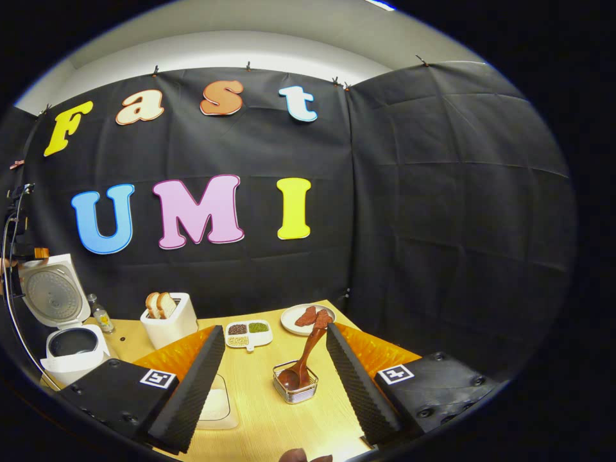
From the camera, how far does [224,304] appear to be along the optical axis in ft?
2.69

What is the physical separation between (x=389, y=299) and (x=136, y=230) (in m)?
1.23

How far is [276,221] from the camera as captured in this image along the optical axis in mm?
894

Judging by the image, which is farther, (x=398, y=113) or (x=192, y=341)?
(x=398, y=113)

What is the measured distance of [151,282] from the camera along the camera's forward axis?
0.66m

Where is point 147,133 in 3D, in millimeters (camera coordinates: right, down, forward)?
(-649, -485, 574)

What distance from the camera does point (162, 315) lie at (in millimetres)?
438

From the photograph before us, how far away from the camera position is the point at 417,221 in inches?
32.80

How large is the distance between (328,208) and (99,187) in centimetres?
108.6

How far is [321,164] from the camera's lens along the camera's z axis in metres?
0.96

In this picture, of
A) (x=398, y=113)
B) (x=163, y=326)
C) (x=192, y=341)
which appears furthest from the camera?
(x=398, y=113)

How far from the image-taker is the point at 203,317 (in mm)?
777

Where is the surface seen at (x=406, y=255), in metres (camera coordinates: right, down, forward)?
(0.466, 0.125, 0.881)

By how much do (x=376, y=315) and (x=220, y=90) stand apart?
4.999ft

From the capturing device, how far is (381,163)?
36.93 inches

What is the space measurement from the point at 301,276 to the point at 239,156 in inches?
27.32

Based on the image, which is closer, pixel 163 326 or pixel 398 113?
pixel 163 326
